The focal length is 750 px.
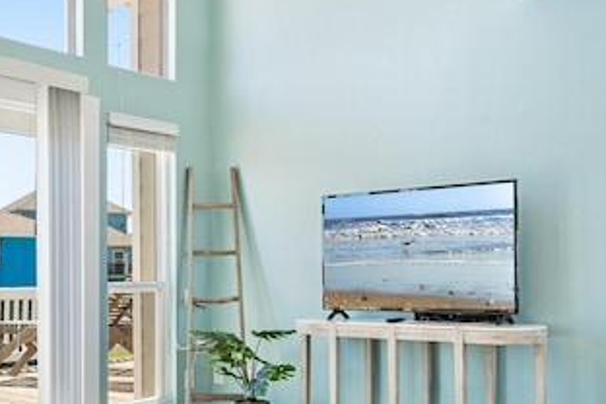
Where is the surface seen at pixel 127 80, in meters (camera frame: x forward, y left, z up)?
(4.89, 1.15, 0.78)

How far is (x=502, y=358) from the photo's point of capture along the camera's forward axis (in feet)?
13.7

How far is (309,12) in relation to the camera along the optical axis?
201 inches

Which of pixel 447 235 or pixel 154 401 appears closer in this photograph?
pixel 447 235

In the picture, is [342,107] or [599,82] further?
[342,107]

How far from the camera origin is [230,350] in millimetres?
4424

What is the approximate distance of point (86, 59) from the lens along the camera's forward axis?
4.63 metres

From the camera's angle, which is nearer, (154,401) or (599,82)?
(599,82)

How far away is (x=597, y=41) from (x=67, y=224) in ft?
9.90

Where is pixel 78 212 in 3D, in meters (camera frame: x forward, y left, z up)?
(4.39, 1.34, -0.06)

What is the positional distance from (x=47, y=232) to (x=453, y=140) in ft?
7.84

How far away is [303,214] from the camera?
5.02m

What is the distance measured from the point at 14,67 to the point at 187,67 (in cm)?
149

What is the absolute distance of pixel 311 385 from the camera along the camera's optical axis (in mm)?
4823

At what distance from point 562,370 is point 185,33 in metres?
3.31

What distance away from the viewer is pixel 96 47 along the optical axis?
4701 mm

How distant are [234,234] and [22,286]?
5.17 feet

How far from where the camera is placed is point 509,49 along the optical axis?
14.2ft

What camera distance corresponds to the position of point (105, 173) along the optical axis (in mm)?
4711

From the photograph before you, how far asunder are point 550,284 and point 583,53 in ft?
3.92

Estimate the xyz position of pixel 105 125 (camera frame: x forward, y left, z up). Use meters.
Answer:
(4.70, 1.24, 0.48)
